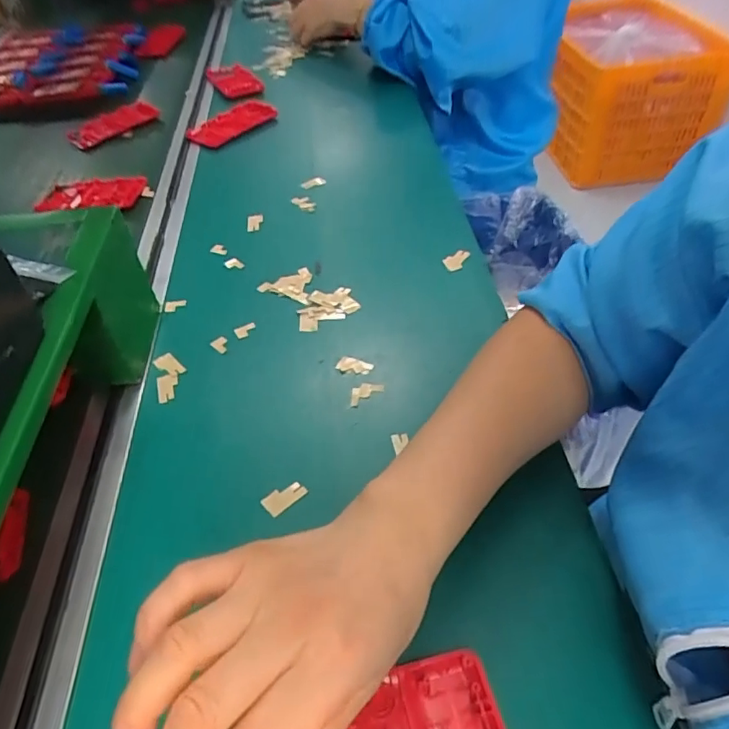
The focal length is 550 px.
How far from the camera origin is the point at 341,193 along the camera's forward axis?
0.839m

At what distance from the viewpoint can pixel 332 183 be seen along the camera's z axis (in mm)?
821

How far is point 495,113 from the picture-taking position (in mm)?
926

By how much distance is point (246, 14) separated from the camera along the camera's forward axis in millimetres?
1173

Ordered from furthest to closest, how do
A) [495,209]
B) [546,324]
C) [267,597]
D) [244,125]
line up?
[495,209]
[244,125]
[546,324]
[267,597]

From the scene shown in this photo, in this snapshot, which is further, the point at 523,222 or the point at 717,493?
the point at 523,222

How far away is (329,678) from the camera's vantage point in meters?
0.187

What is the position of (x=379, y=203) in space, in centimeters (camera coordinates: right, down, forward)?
(2.5, -26.2, 89.6)

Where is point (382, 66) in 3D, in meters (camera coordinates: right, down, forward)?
(0.028, -0.457, 0.842)

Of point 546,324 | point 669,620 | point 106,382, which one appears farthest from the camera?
point 106,382

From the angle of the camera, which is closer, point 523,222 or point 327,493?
point 523,222

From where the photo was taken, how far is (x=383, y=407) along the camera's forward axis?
1.049m

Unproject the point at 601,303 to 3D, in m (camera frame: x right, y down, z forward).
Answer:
(0.135, -0.035, 0.315)

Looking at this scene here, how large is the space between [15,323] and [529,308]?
0.311m

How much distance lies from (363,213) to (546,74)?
38.2 cm

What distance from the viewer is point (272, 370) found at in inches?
38.61

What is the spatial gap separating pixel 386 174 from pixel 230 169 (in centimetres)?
25.0

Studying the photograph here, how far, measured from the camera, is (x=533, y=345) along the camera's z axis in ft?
1.111

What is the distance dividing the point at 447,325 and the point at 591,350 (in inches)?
27.28

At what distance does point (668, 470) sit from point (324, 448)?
0.789m

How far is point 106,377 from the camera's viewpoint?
0.421 meters

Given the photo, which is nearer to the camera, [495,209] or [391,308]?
[495,209]

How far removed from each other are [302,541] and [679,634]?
0.153 meters
